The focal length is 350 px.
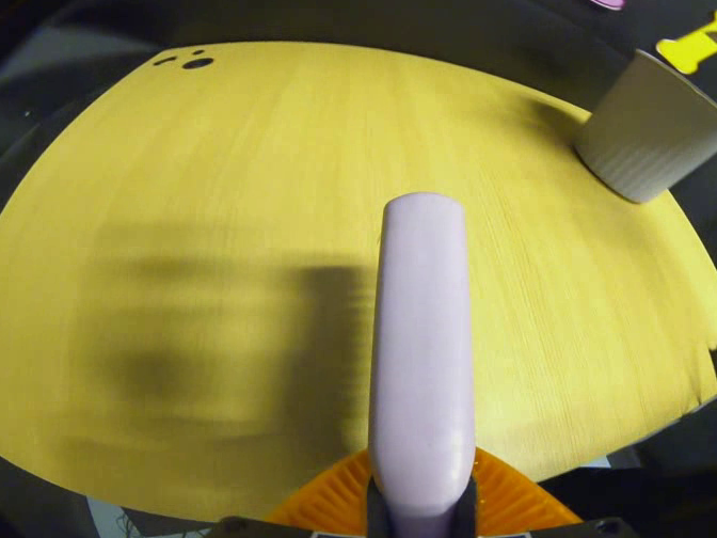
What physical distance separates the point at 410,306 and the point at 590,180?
48.6cm

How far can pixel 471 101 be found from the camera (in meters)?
0.473

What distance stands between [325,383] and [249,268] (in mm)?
116

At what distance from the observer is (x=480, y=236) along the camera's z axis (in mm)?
315

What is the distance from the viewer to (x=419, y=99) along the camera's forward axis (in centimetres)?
44.3

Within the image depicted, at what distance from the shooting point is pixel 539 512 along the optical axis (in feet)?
0.218

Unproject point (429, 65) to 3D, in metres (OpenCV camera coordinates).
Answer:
(0.113, -0.446, 0.537)

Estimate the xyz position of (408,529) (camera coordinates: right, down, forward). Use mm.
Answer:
(12, 97, 81)

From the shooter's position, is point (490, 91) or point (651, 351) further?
point (490, 91)

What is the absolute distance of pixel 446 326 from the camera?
0.115 m

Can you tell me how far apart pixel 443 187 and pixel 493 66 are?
469 millimetres

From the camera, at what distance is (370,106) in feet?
1.343

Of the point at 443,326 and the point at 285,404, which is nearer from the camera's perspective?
the point at 443,326

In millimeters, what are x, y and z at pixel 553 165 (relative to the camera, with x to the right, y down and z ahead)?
(274, -179, 419)

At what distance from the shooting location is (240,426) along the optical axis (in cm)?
19.8

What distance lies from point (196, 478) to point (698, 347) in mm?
611

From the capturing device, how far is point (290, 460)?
7.45 inches

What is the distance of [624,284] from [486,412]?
0.269 m

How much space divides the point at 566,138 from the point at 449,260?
1.802ft

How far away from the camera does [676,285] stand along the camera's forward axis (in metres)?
0.346

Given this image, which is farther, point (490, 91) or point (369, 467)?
point (490, 91)

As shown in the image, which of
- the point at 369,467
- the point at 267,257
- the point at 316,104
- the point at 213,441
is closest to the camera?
the point at 369,467

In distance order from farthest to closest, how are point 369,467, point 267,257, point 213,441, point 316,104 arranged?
point 316,104, point 267,257, point 213,441, point 369,467
